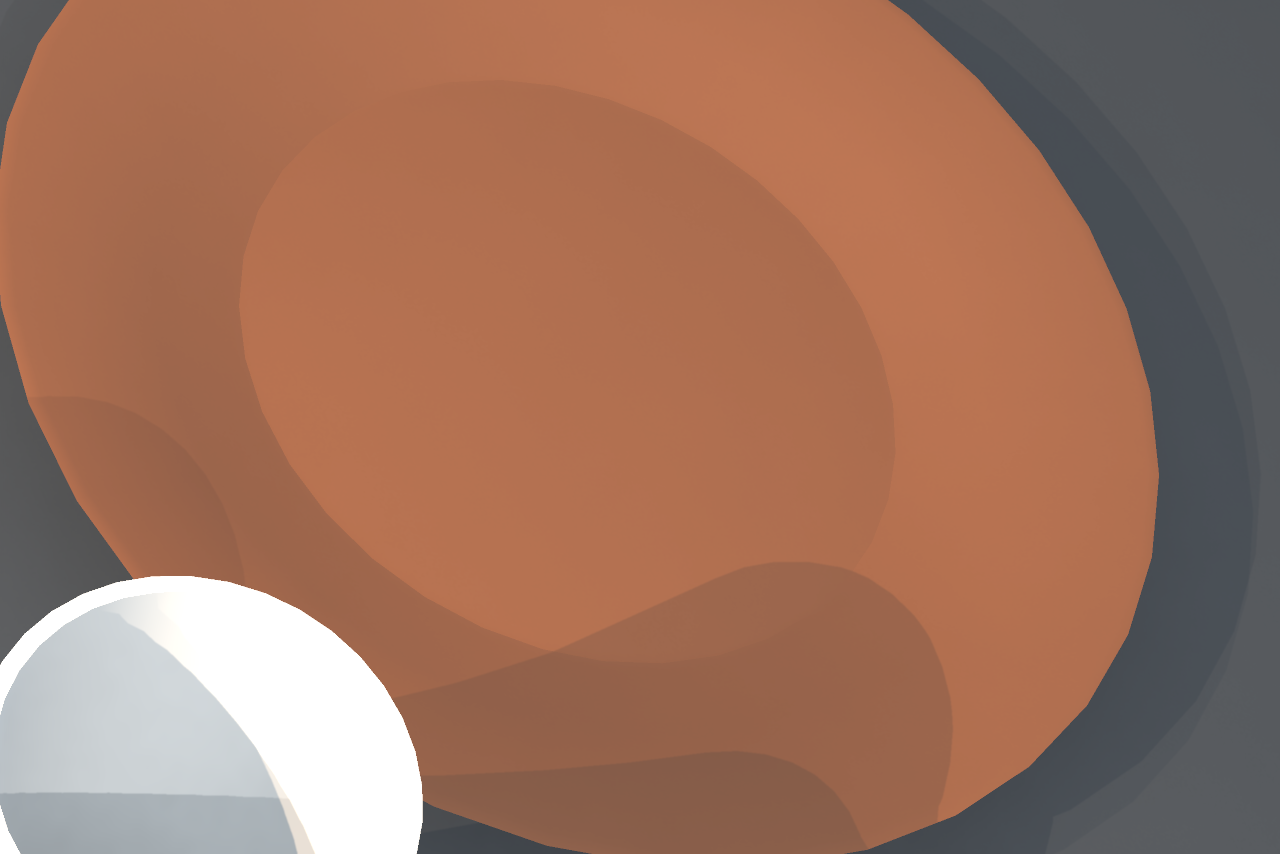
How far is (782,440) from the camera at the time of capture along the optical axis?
2.395 ft

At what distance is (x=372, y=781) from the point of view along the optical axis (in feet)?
1.778

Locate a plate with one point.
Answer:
(598,389)

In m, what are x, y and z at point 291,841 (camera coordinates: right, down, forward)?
(-0.060, 0.071, 0.566)

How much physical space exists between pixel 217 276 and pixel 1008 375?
0.183 metres

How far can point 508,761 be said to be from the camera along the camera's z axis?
64.3cm

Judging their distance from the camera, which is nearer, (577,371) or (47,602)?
(47,602)

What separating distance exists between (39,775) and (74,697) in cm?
2.2

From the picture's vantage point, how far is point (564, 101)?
762 millimetres

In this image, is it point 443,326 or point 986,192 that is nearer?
point 443,326

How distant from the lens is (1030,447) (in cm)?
74.2

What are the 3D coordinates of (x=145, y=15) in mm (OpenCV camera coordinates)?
(-106, -88, 710)

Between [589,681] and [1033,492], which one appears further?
[1033,492]

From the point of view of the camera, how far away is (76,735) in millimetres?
560

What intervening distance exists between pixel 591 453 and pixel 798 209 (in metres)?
0.095

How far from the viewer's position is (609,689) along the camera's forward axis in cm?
67.4

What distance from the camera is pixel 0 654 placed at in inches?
25.00

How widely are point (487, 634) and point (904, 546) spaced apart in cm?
10.4
